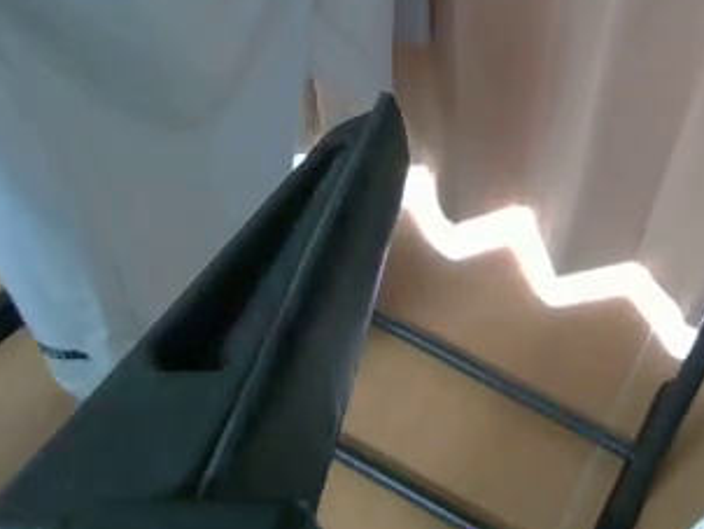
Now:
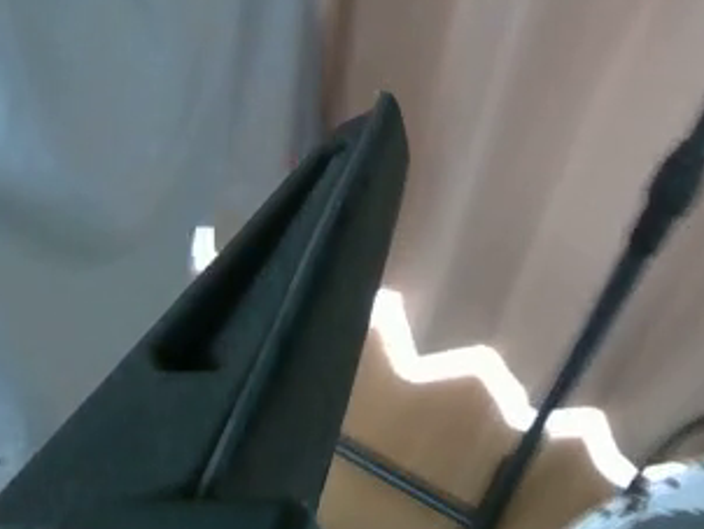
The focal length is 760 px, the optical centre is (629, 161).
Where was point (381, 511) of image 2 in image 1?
[531, 445]
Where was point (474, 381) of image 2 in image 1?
[622, 301]
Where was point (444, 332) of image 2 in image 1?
[582, 249]
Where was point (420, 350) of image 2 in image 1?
[558, 270]
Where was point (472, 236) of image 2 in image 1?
[613, 112]
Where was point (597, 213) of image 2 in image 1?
out of view
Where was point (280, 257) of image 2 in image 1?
on the gripper
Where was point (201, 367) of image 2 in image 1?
on the gripper
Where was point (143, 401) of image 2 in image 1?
on the gripper
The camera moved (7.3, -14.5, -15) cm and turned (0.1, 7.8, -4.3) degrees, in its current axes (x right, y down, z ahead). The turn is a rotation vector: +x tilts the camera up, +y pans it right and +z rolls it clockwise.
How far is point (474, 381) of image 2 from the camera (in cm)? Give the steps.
Match in image 1: (622, 301)
Lens distortion: small
With the camera's turn undone = (622, 301) rotated by (-0.1, -7.8, 4.3) degrees = (507, 299)
Shift in y = 299 - 381 = -82 px
Pixels from centre = 299 - 161 = 138 px
Depth = (focal length * move down - pixels from centre * move ahead) / shift = (760 * (-14.5) - 138 * (-15)) / (-82) = (-11020 - (-2070)) / (-82) = -8950 / (-82) = 109.1 cm
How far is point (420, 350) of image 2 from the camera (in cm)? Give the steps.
Match in image 1: (558, 270)
Lens distortion: small
With the camera's turn undone = (558, 270) rotated by (-0.1, -7.8, 4.3) degrees = (443, 264)
Shift in y = 264 - 350 = -86 px
Pixels from centre = 264 - 161 = 103 px
Depth = (focal length * move down - pixels from centre * move ahead) / shift = (760 * (-14.5) - 103 * (-15)) / (-86) = (-11020 - (-1545)) / (-86) = -9475 / (-86) = 110.2 cm
